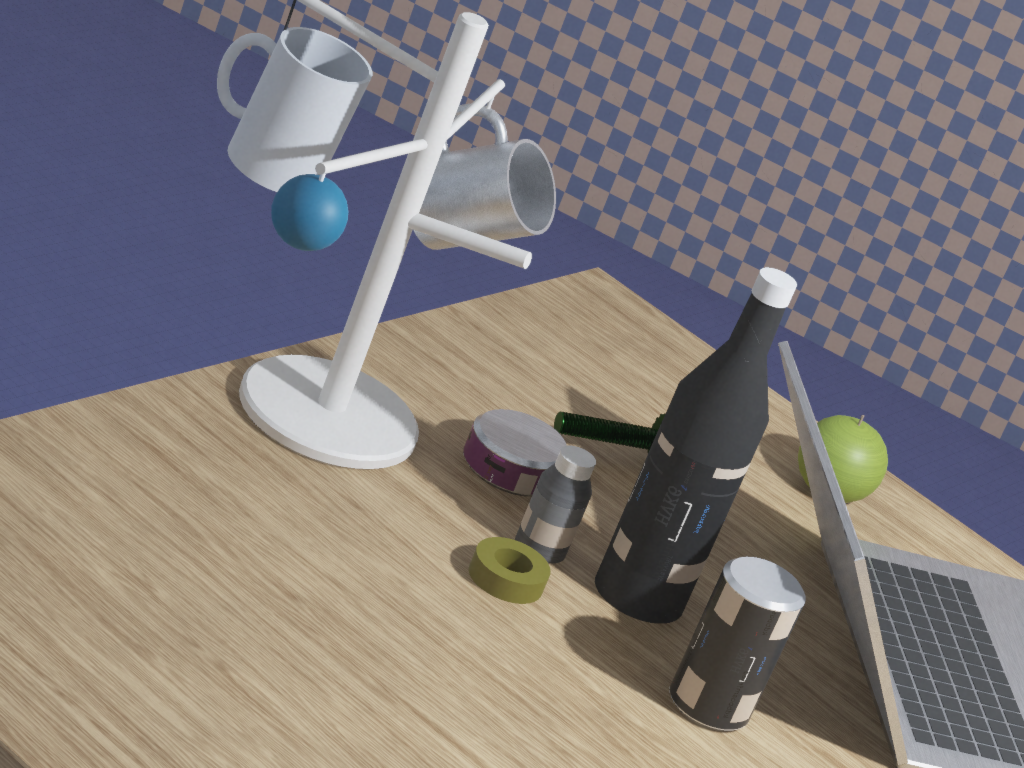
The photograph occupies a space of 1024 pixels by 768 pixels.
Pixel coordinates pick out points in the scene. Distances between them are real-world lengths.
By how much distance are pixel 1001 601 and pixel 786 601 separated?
1.365 feet

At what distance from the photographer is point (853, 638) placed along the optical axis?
2.465m

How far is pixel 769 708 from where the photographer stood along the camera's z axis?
233.5 cm

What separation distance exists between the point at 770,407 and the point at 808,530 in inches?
8.18

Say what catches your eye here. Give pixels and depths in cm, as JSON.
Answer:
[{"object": "can", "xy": [511, 450], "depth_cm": 247.1}]

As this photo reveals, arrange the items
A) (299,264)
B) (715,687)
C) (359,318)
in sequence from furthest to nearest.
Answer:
(299,264) → (359,318) → (715,687)

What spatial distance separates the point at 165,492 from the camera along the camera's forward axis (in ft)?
7.556

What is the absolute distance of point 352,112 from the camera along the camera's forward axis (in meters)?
2.396

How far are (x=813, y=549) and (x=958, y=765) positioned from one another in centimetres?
30.1

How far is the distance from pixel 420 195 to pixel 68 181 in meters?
2.508

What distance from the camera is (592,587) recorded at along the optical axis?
2.399 meters

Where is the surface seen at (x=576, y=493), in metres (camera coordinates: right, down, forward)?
(0.051, 0.087, 2.379)

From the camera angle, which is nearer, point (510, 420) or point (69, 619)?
point (69, 619)

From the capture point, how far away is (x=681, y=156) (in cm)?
522.2

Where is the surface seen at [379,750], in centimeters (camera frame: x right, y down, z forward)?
(-9.3, 25.7, 211.2)

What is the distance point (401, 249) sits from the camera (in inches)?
94.50

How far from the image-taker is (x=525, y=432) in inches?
98.63

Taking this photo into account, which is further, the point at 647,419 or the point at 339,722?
the point at 647,419
